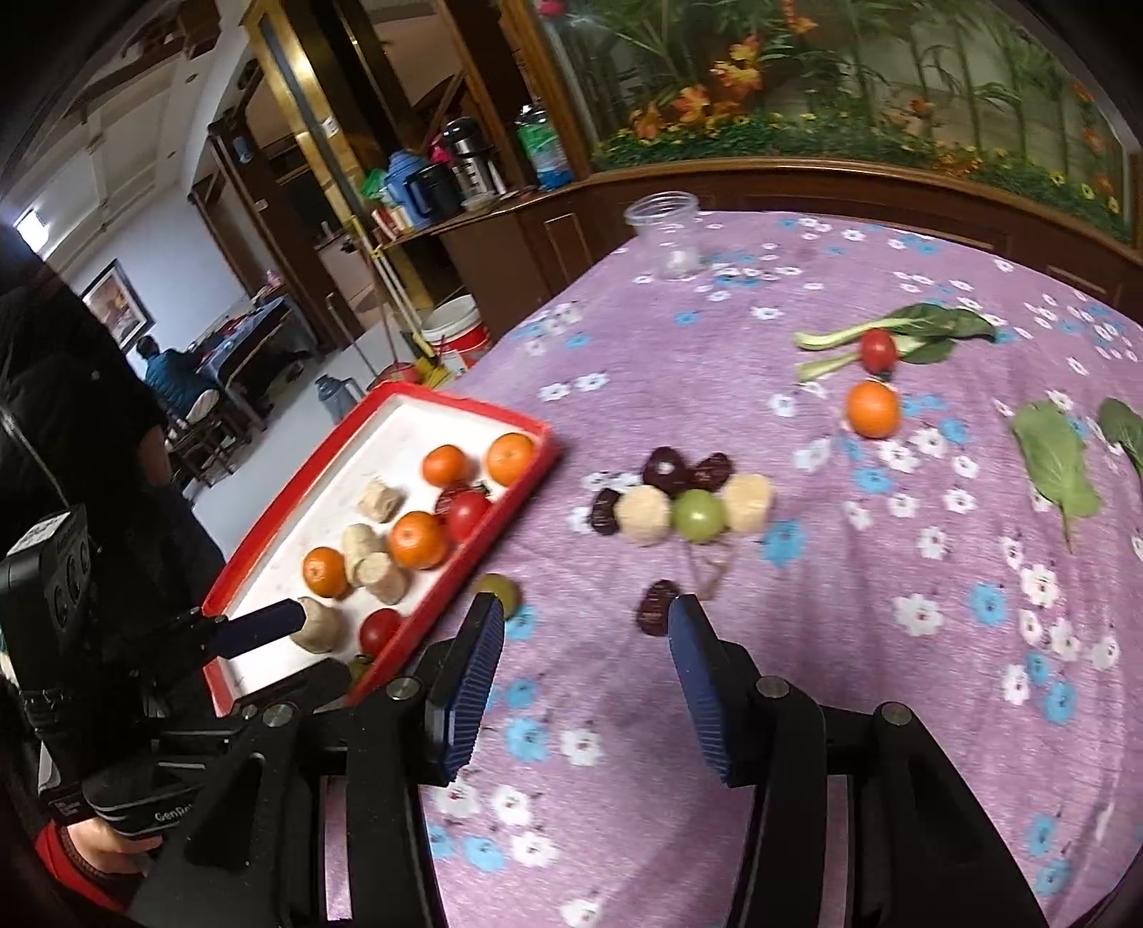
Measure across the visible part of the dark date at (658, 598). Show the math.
Physical size ≈ 2.7 cm
Edges: (646, 633), (666, 579)
Size in the image = sqrt((666 - 646)^2 + (633 - 579)^2) = 58 px
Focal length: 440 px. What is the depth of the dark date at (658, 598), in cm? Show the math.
Distance from the camera = focal length * physical size / size in the image = 440 * 2.7 / 58 = 20.5 cm
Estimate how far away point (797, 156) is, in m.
0.81
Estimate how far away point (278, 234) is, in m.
2.38
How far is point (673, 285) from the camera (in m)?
0.42
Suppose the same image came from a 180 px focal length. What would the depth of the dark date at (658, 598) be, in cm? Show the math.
Distance from the camera = focal length * physical size / size in the image = 180 * 2.7 / 58 = 8.4 cm
